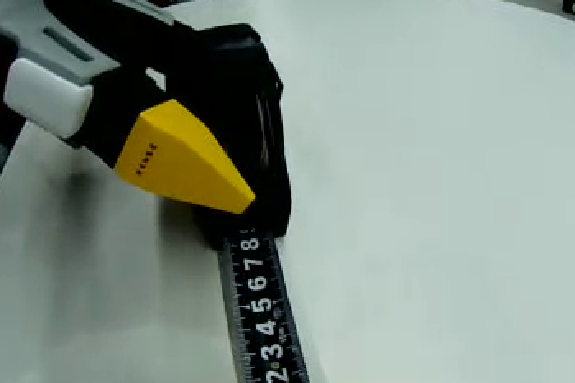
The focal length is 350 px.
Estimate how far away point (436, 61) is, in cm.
28.3
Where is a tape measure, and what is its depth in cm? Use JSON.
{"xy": [268, 354], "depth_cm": 12.3}
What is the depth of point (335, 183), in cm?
19.2
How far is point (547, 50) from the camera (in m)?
0.348
